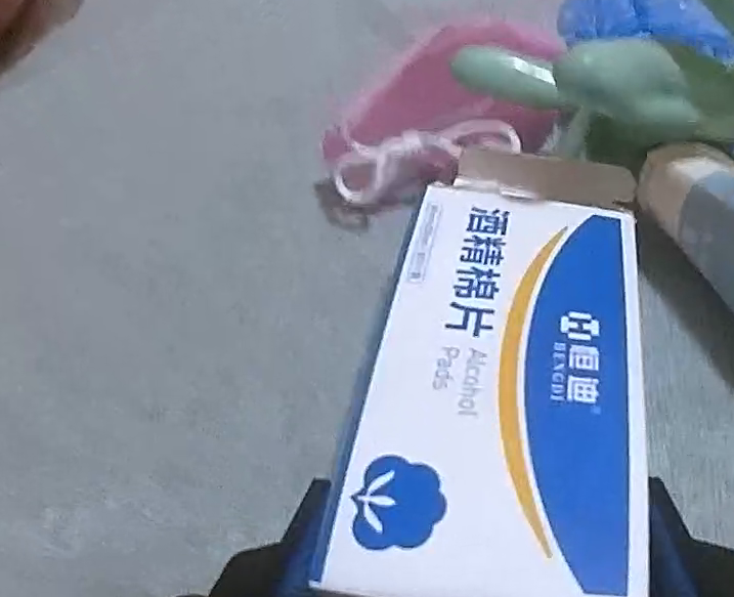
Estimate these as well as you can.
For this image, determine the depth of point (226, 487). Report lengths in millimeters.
147 mm.
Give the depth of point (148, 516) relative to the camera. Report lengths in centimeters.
14.4 cm.
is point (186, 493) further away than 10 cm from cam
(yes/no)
Yes.
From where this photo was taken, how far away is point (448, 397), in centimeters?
11.8 cm.
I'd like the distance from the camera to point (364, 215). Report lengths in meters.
0.208 m.
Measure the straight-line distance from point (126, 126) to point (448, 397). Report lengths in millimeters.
237 mm.
